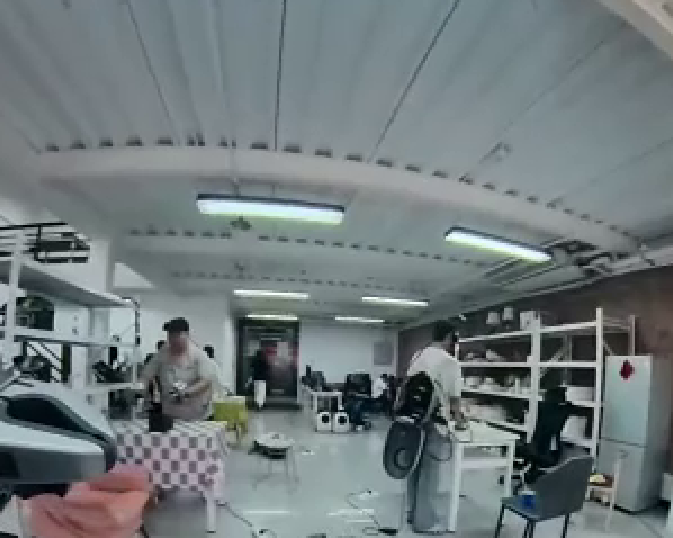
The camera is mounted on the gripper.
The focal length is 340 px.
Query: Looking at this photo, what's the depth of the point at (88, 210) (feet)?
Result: 11.9 ft
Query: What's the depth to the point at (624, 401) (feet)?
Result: 9.3 ft
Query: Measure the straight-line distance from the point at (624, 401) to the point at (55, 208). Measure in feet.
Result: 21.1 ft
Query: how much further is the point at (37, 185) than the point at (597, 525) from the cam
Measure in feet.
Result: 2.1 ft
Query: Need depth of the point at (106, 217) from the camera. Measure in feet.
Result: 13.3 ft
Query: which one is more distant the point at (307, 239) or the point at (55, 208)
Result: The point at (307, 239)
